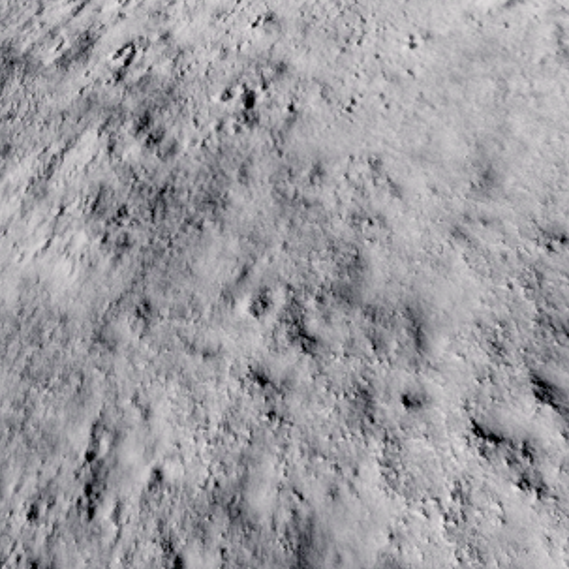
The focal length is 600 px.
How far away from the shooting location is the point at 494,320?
31.1 feet

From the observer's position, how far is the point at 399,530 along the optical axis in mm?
7814

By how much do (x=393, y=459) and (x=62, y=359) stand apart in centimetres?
748

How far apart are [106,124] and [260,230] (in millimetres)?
8952

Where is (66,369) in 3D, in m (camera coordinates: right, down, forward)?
(-4.16, 1.67, 12.77)

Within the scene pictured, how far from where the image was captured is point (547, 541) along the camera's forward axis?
6919 millimetres

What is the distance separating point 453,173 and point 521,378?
17.6 feet

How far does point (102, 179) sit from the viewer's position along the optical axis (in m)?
17.6

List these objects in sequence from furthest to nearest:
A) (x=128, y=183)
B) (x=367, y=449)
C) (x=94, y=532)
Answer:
1. (x=128, y=183)
2. (x=94, y=532)
3. (x=367, y=449)

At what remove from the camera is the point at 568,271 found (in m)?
9.60

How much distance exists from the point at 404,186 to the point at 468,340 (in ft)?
14.6

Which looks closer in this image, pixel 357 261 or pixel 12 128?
pixel 357 261

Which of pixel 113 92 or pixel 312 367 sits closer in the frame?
pixel 312 367

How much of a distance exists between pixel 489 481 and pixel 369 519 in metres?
1.70

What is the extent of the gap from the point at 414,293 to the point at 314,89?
8460 millimetres

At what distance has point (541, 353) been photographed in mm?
8690

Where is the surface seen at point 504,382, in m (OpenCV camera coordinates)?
(3.32, 1.47, 8.62)

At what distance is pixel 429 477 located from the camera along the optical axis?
812cm

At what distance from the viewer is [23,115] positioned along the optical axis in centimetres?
2289

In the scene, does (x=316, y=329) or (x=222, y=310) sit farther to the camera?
(x=222, y=310)

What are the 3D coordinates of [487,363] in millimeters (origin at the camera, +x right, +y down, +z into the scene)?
(3183, 1233, 8965)

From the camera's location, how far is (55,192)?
18109 millimetres

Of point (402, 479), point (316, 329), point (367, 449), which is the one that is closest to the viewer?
point (402, 479)
